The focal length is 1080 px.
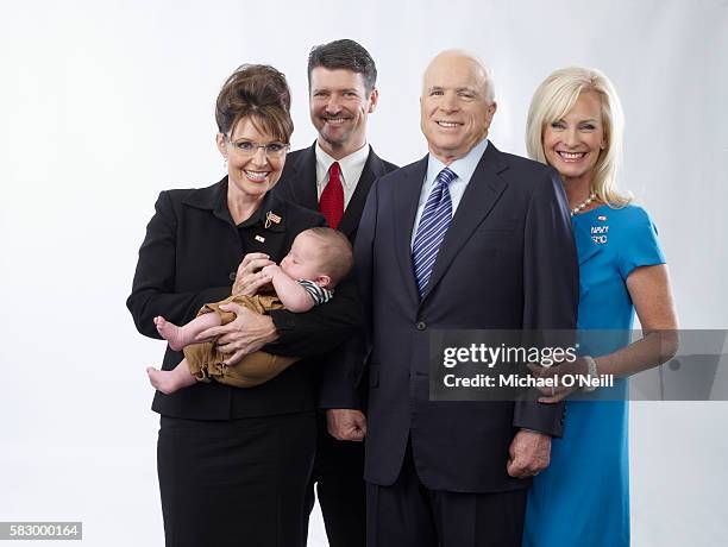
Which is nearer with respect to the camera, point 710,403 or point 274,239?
point 274,239

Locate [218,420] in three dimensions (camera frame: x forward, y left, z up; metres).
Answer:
(2.98, 0.40, -0.40)

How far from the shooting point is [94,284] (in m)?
6.29

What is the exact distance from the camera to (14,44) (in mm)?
6176

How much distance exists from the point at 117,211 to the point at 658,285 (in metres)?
3.90

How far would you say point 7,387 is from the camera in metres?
6.39

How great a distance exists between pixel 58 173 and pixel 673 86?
345cm

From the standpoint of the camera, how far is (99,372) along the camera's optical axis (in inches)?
249

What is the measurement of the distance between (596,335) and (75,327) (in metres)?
3.99

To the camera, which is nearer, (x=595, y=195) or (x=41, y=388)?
(x=595, y=195)

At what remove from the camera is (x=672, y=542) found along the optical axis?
5105 mm

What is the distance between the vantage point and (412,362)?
2990 millimetres

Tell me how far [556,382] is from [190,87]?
3.77 m

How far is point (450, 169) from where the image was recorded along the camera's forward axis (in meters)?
3.10

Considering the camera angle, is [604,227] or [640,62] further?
[640,62]

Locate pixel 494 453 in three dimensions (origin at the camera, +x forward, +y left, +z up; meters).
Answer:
(2.94, -0.35, -0.49)

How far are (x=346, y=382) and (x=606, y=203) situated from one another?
3.02 ft

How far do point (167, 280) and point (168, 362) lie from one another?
0.77ft

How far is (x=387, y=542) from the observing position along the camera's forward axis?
304 centimetres

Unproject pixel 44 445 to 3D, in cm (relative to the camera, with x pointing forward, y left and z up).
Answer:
(636, 188, -101)

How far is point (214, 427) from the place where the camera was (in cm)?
298
